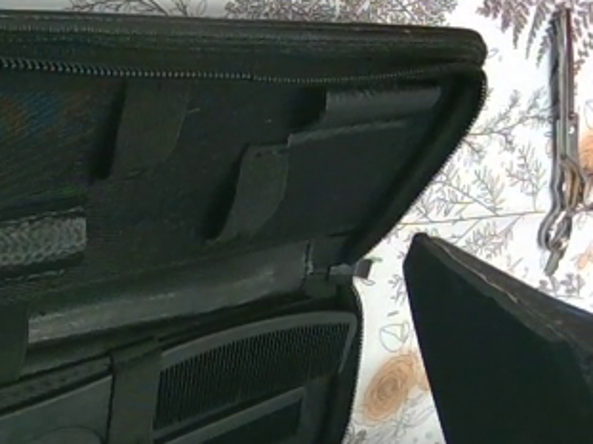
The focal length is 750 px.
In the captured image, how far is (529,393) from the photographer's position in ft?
0.342

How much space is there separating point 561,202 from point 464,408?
1.118 feet

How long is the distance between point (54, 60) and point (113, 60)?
1.5 cm

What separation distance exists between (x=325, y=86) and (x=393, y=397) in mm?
232

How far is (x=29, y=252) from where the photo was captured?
0.629ft

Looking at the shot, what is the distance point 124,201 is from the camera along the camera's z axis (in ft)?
0.676

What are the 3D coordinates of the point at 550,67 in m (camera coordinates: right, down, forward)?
(0.124, -0.077, 0.383)

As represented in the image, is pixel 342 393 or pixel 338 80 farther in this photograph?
pixel 342 393

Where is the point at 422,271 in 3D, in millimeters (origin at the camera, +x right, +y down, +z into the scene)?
(24, 9, 150)

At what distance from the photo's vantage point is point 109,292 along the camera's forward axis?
0.759 ft

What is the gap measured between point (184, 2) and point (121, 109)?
0.060m

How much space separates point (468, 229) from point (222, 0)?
0.206 metres

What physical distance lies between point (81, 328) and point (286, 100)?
0.315ft

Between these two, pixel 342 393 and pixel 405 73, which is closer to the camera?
pixel 405 73

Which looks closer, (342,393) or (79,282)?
(79,282)

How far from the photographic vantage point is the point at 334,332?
31.5 cm

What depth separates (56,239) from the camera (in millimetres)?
194

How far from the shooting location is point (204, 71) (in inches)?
7.24

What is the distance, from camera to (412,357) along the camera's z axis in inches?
15.81

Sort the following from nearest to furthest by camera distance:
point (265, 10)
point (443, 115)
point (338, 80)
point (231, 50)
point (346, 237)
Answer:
point (231, 50)
point (338, 80)
point (265, 10)
point (443, 115)
point (346, 237)

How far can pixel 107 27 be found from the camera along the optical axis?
15.9 centimetres

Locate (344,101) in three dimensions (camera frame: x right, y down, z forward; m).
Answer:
(0.014, -0.036, 0.226)

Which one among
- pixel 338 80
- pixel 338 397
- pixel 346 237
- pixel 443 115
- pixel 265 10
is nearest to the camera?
pixel 338 80
